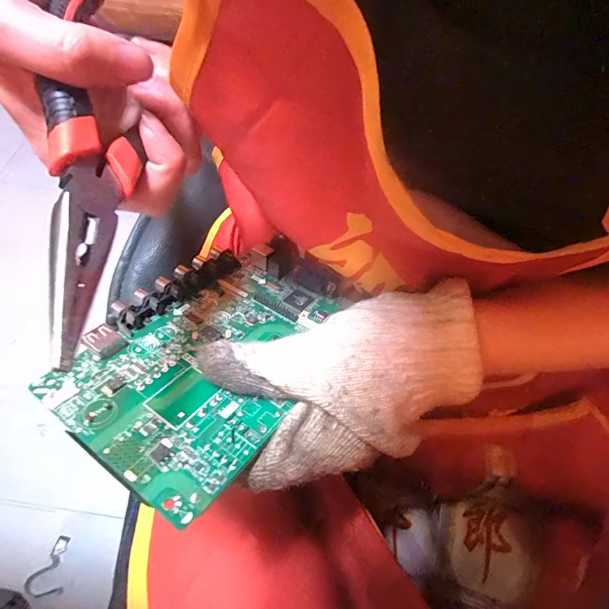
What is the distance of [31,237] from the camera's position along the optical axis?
3.673 ft

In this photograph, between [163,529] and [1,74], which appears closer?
[1,74]

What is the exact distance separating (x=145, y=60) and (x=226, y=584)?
9.72 inches

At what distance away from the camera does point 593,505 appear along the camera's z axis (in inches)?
10.12

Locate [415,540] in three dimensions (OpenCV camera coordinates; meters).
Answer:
(0.072, 0.153, 0.257)

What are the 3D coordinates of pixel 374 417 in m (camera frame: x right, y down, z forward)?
(0.028, 0.046, 0.161)

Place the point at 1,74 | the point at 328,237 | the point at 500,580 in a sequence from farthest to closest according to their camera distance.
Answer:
the point at 500,580
the point at 328,237
the point at 1,74

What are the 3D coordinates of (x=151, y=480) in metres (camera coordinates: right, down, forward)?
(-0.057, 0.065, 0.147)

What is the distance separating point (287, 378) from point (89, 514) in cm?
80.3

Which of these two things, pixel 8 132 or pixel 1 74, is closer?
pixel 1 74

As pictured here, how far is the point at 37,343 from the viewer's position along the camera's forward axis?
93.7 cm

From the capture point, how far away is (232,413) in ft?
0.568

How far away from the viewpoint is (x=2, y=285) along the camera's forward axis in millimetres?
1041

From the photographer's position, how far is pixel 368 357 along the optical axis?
16.5 centimetres

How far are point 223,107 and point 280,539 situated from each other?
0.740 feet

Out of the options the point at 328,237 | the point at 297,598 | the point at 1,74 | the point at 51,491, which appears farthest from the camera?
the point at 51,491

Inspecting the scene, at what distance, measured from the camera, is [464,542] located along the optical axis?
0.252 metres

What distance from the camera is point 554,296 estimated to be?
17.9 cm

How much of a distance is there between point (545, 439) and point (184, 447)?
0.227 m

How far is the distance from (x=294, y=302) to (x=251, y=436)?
8.8cm

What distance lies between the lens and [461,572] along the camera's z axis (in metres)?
0.248

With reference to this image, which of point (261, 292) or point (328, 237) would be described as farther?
point (261, 292)

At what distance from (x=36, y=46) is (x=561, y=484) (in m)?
0.344
